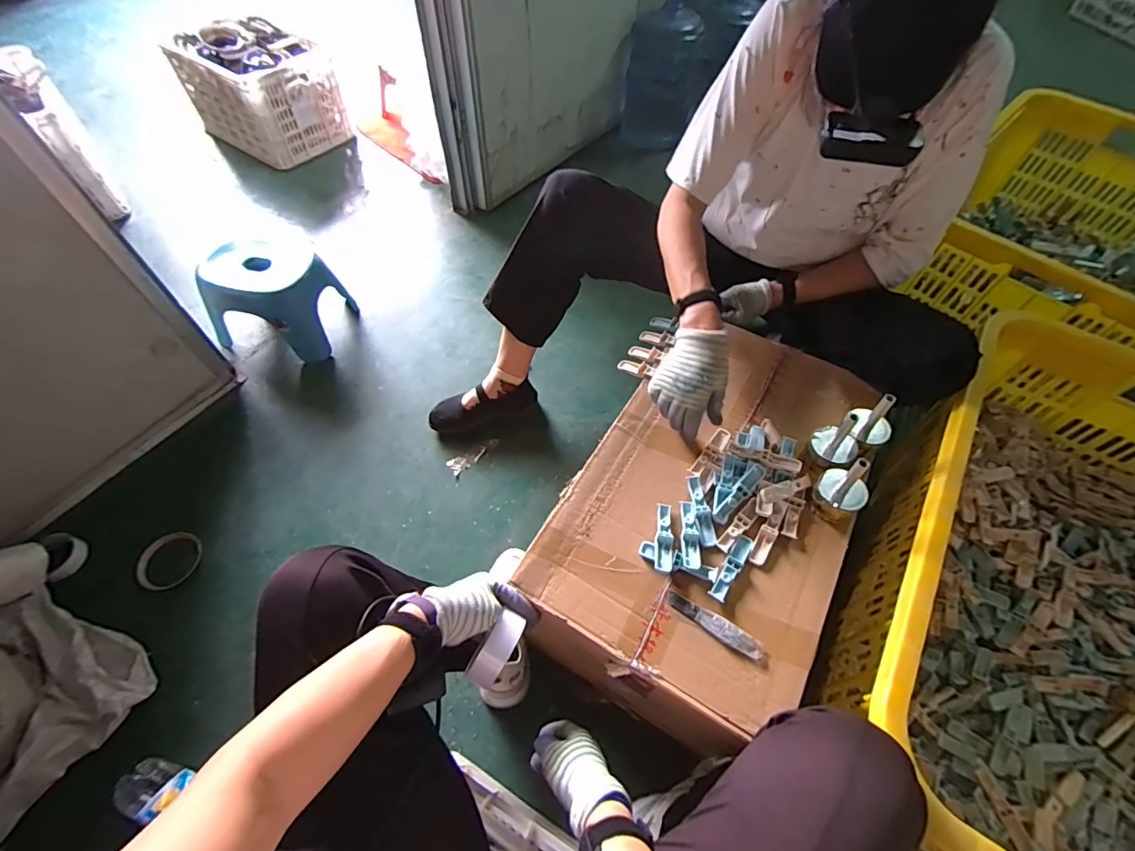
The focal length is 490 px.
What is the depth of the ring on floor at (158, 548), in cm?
92.1
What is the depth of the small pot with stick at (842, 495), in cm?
62.0
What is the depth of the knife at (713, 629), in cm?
57.9
